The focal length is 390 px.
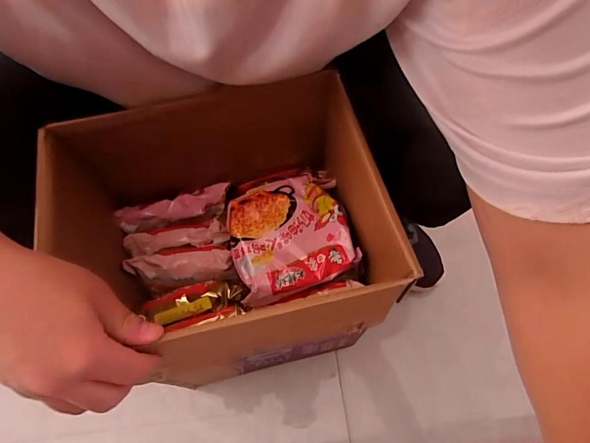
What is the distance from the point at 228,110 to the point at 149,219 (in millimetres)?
187

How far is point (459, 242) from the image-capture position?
73.3cm

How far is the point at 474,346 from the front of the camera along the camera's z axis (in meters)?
0.67

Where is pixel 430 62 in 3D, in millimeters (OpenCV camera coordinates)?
(96, -112, 278)

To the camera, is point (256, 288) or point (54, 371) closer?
point (54, 371)

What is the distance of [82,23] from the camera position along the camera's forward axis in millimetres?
279

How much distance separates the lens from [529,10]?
0.608 ft

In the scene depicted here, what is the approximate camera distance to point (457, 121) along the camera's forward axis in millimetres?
258

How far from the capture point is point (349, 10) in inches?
9.63

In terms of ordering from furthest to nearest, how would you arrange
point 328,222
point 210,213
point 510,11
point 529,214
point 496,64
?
point 210,213 > point 328,222 > point 529,214 > point 496,64 > point 510,11

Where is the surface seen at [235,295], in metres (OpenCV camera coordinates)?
(-0.070, 0.087, 0.457)

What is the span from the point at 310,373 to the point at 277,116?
44.6 centimetres

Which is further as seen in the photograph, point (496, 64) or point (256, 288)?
point (256, 288)

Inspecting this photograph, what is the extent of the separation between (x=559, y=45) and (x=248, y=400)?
2.078 feet

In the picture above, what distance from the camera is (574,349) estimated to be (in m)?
0.26

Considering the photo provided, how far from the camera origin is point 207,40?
27.0 cm

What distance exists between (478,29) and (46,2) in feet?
0.89

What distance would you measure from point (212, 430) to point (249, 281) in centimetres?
34.2

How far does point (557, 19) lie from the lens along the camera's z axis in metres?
0.18

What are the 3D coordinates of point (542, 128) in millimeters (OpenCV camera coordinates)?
(140, -53, 225)

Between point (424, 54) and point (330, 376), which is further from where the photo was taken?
point (330, 376)

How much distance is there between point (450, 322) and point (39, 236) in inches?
25.35

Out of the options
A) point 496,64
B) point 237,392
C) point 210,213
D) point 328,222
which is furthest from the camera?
point 237,392
